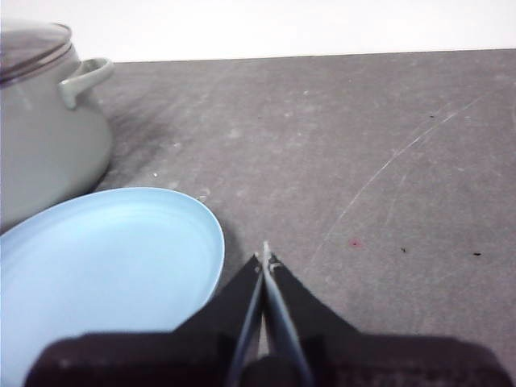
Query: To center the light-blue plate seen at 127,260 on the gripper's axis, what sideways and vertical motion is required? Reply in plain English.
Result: To center the light-blue plate seen at 127,260 on the tool axis, the gripper moves 11.1 cm to the left and 8.6 cm down.
